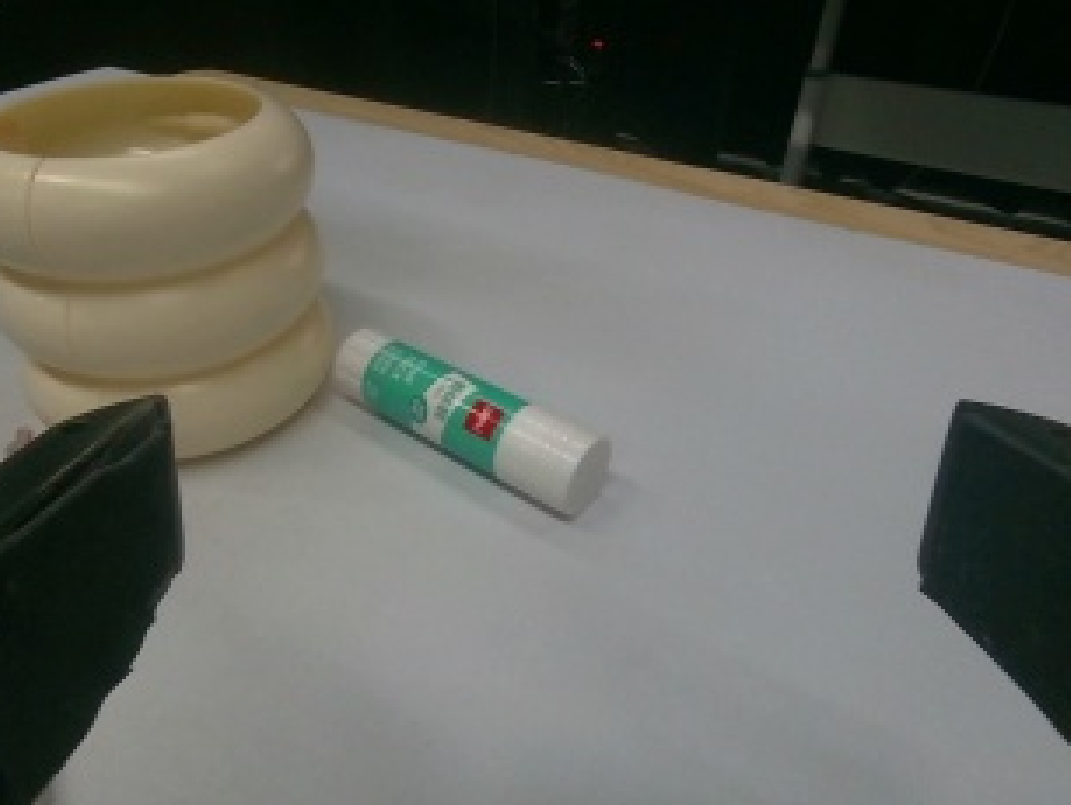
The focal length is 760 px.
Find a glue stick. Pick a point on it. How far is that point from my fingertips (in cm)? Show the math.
Where the fingertips would meet: pixel (531, 428), depth ~ 11.2 cm
Glue stick: pixel (526, 446), depth ~ 22.1 cm
Forward = object depth - fingertip depth = 22.1 - 11.2 = 10.9 cm
Right of the fingertips ~ 0.7 cm
Down from the fingertips ~ 1.1 cm
Straight-line distance = sqrt(forward**2 + right**2 + down**2) = sqrt(10.9**2 + 0.7**2 + 1.1**2) = 11.0 cm
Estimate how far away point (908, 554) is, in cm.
21.4
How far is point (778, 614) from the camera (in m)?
0.199
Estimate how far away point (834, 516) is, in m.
0.227
